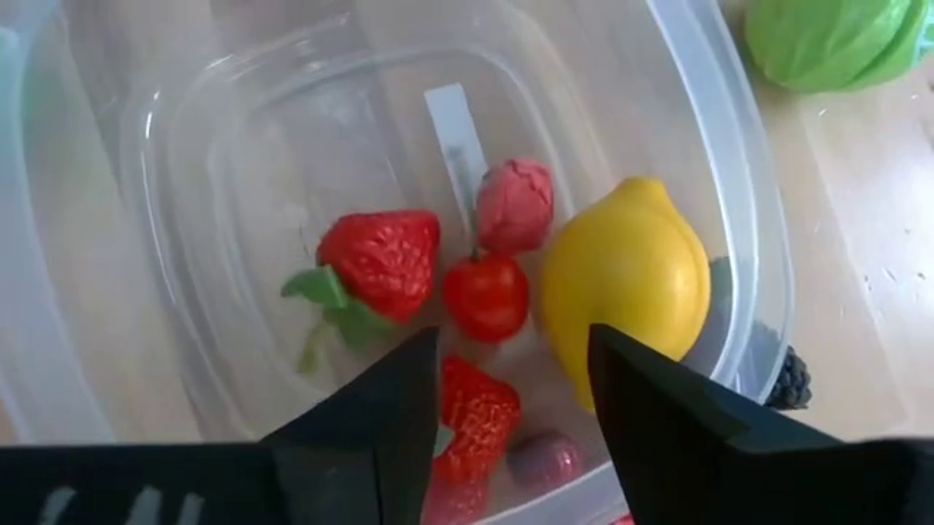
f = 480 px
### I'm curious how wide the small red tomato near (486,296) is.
Close to 2.3 centimeters.

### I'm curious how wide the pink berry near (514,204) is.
Close to 2.1 centimeters.

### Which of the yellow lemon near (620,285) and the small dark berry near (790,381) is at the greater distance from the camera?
It's the small dark berry.

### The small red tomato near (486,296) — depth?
Somewhere near 12.5 centimeters.

